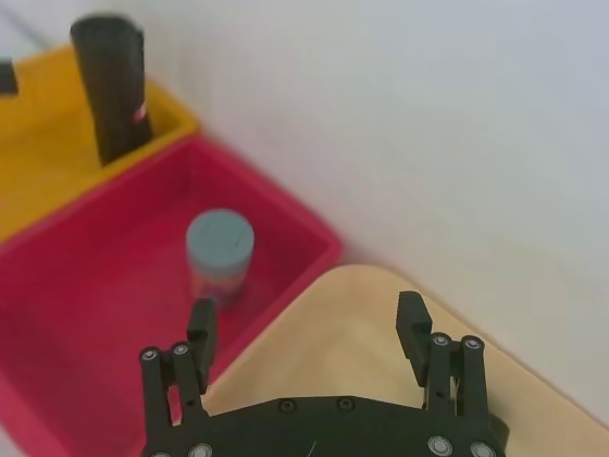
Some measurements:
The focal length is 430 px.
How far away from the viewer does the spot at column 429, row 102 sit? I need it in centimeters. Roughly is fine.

25 cm

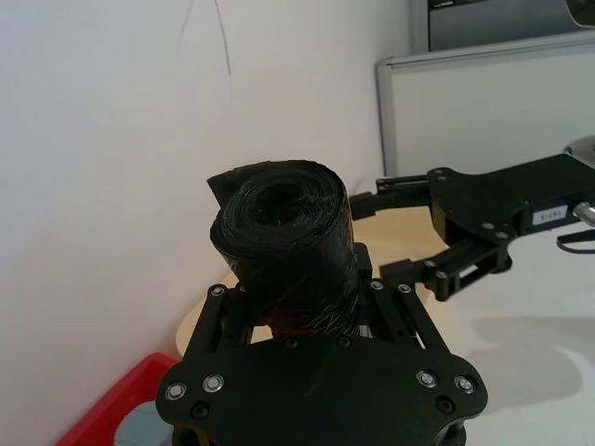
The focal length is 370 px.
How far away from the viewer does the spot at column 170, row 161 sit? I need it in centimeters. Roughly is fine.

41 cm

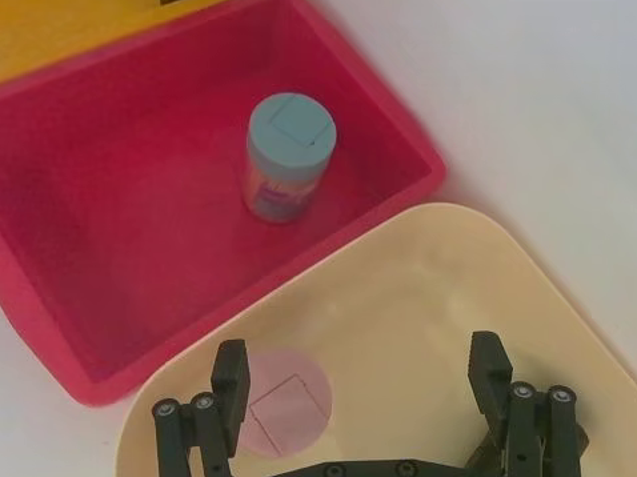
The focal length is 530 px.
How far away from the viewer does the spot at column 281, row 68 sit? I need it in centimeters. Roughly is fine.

39 cm

